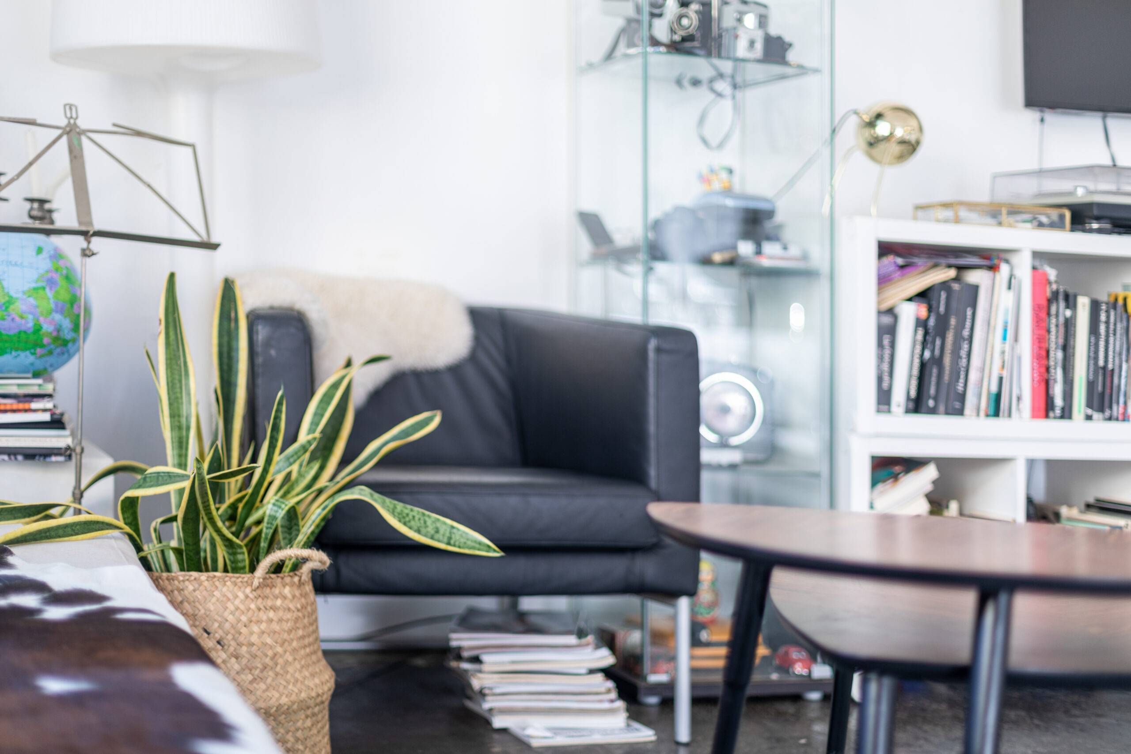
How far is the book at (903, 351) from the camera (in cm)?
227.5
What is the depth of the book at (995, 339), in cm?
232.6
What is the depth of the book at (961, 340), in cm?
230.3
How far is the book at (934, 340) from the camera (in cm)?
229.7
